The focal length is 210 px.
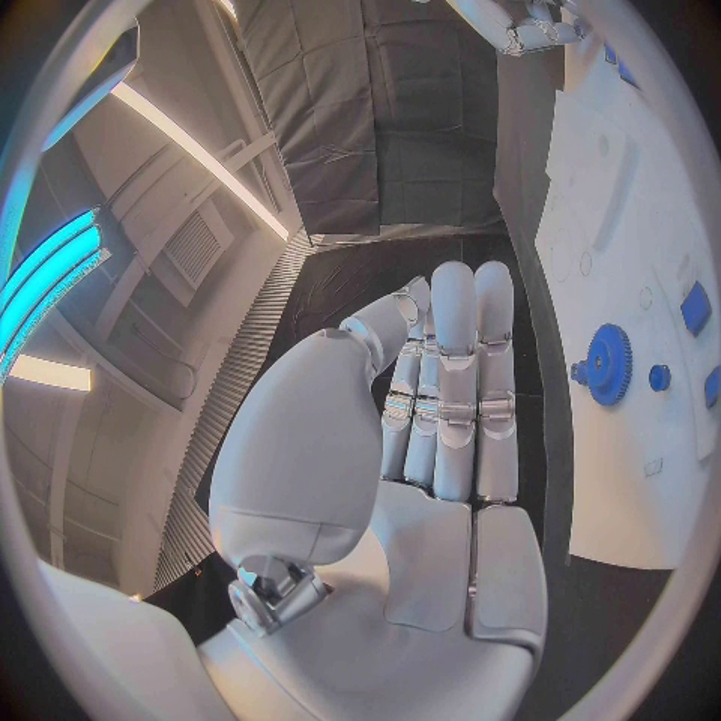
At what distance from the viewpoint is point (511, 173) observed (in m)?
0.33

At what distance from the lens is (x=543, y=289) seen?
0.25 metres

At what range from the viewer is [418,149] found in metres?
0.82

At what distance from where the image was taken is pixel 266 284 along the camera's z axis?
5.012ft

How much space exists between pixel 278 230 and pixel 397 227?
1.18 m

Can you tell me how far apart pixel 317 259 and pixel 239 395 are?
3.043 ft

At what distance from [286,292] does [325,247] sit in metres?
0.41

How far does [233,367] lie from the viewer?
1.19 m

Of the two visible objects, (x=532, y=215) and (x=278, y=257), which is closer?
(x=532, y=215)

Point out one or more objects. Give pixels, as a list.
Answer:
- board (631,226)
- gear (609,365)

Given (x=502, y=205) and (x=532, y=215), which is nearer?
(x=532, y=215)

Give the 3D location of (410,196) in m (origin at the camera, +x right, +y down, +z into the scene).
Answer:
(0.267, -0.772, 1.024)

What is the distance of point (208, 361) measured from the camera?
1.31 m

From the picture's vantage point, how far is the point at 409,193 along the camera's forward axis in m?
1.01

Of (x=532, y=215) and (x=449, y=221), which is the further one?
(x=449, y=221)

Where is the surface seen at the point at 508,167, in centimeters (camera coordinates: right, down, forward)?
(35.0, -38.0, 33.9)

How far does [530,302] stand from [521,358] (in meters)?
0.49

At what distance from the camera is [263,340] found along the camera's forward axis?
120.1cm
